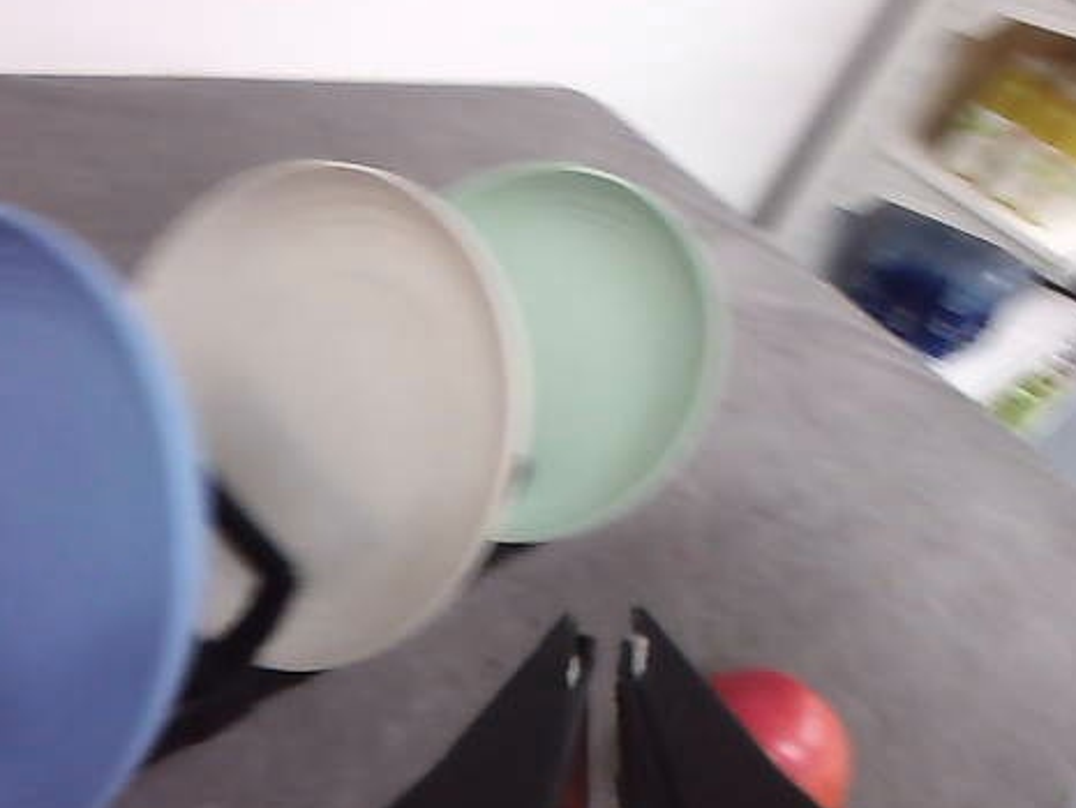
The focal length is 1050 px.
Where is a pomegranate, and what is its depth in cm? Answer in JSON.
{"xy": [786, 732], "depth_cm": 45.7}
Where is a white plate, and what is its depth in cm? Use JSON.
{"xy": [331, 402], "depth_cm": 45.0}
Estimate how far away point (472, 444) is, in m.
0.42
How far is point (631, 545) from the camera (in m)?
0.62
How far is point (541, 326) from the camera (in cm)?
57.5
